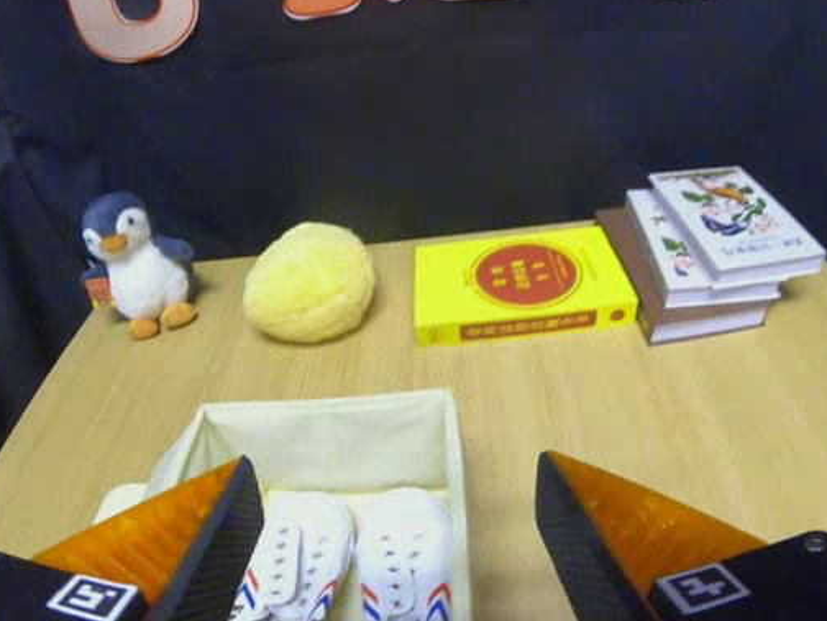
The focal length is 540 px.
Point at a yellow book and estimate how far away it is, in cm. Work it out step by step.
Location: (525, 285)
Opposite edges: (416, 296), (625, 272)
Size in pixels = sqrt((625 - 416)**2 + (296 - 272)**2) = 210 px
Real size ~ 27.2 cm
Depth = focal length * real size / size in pixels = 540 * 27.2 / 210 = 69.9 cm
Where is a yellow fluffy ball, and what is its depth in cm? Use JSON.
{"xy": [309, 285], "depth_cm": 63.5}
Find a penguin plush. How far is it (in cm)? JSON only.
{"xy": [135, 266], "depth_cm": 71.3}
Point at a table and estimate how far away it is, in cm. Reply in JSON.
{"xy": [767, 427], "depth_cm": 42.3}
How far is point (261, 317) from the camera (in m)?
0.643
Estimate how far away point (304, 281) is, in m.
0.635
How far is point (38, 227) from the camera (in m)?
1.013
